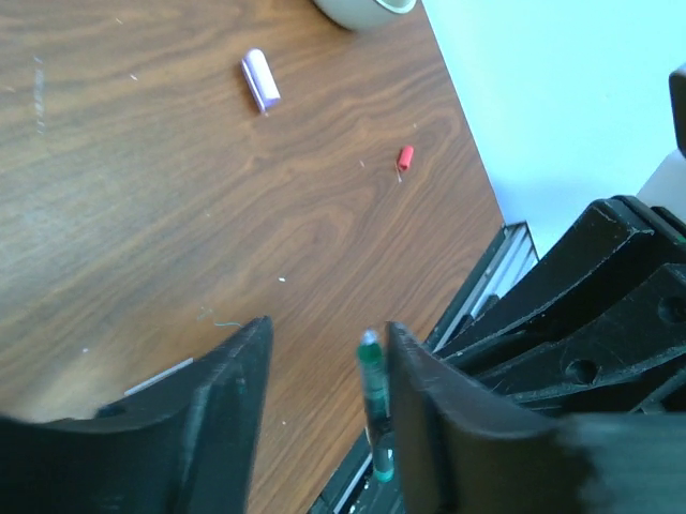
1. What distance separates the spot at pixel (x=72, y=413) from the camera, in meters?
0.224
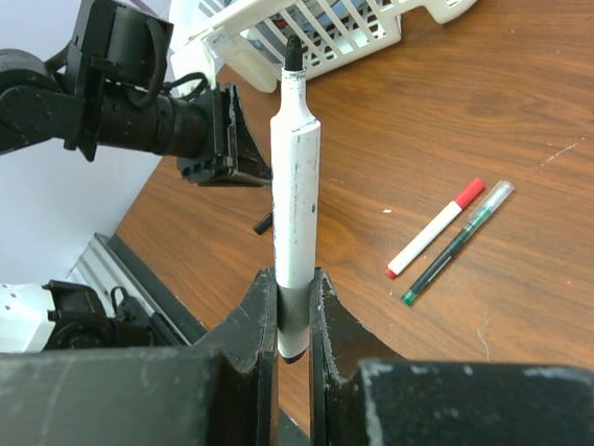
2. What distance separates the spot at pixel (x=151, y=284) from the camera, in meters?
0.602
